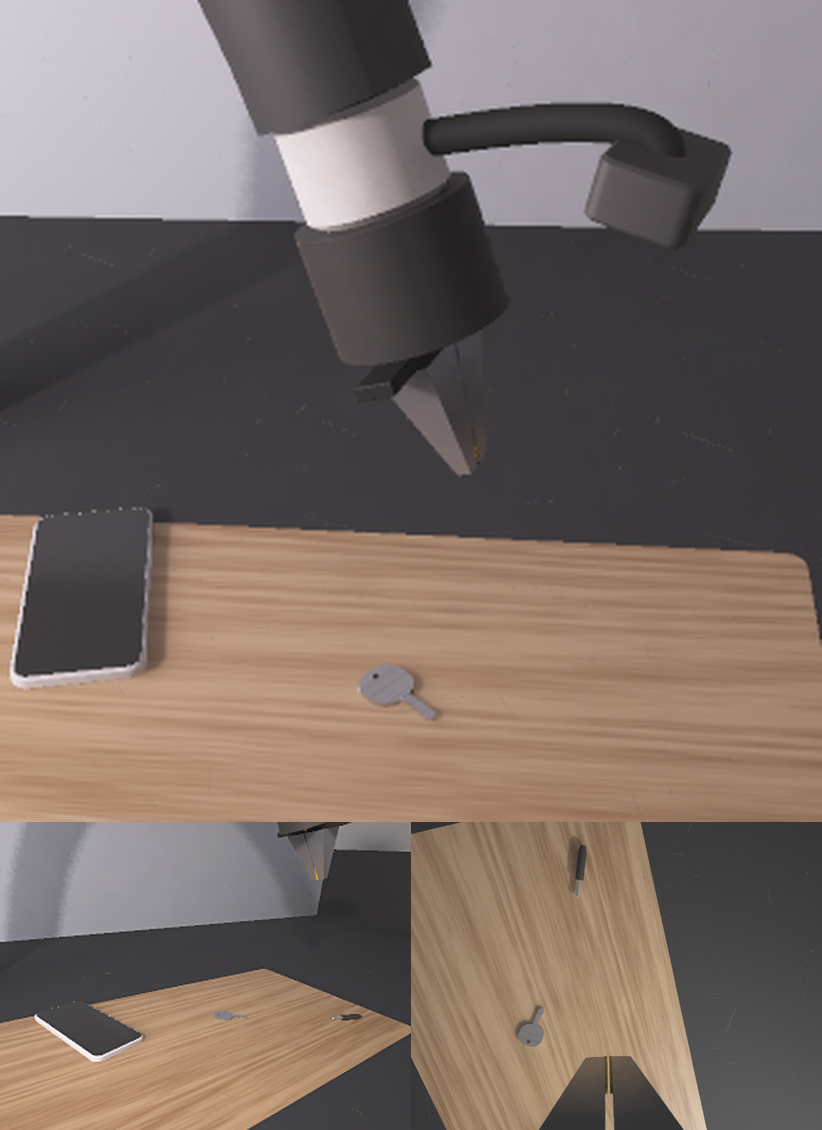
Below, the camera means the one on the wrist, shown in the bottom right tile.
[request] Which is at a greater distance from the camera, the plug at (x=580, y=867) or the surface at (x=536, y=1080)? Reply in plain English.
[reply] Between the plug at (x=580, y=867) and the surface at (x=536, y=1080), the more distant from the lens is the surface at (x=536, y=1080).
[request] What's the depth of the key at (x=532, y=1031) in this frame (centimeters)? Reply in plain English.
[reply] The distance between the lens and the key at (x=532, y=1031) is 33.0 centimeters.
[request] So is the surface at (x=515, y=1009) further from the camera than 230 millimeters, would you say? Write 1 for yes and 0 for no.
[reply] 1
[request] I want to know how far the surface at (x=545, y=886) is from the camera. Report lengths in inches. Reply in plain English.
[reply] The surface at (x=545, y=886) lies at roughly 11.9 inches from the camera.
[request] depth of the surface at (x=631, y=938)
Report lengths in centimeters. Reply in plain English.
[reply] Seen from the camera, the surface at (x=631, y=938) lies at a depth of 32.5 centimeters.
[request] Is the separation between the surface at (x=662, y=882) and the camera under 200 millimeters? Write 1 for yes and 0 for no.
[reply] 0
